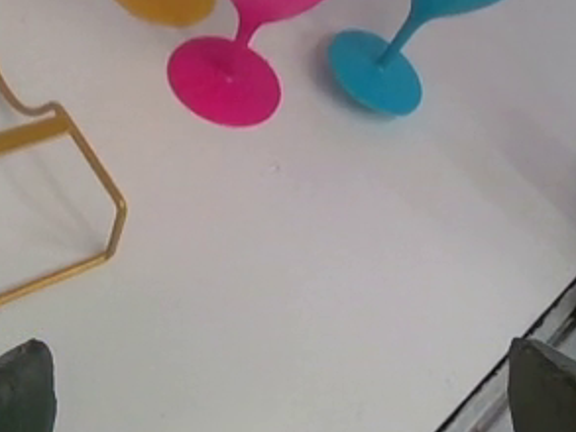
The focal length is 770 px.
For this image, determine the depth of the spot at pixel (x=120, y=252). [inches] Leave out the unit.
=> 16.0
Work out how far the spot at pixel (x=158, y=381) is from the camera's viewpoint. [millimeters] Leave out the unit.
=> 375
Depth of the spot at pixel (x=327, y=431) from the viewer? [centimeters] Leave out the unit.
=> 39.1
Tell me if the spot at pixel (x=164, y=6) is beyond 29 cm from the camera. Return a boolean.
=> True
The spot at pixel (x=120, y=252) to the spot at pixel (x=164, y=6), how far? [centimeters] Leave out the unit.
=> 19.1
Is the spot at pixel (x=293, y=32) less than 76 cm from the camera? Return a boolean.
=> True
